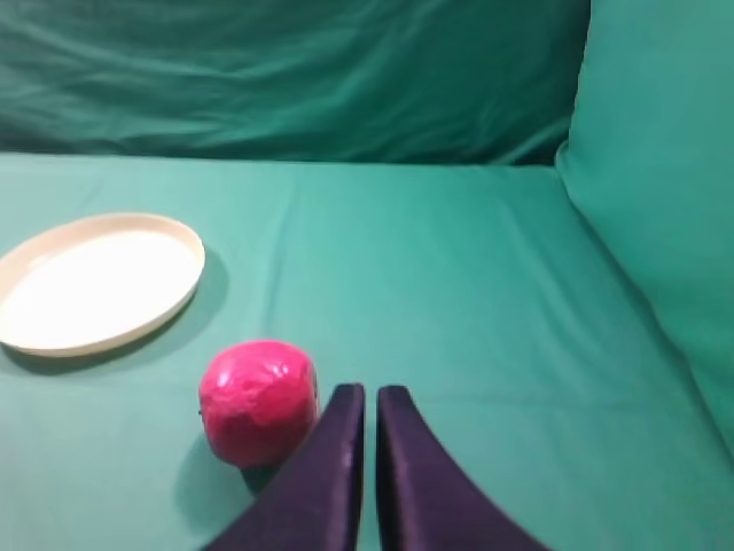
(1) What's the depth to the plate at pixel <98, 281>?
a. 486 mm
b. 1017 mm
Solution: a.
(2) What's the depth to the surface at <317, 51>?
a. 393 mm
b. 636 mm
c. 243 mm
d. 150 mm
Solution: b.
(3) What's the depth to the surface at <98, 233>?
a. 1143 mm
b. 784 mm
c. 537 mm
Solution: c.
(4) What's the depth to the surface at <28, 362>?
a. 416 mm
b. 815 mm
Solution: a.
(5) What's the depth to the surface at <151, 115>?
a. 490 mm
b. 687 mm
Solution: b.
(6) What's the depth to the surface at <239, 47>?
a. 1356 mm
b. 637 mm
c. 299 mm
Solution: b.
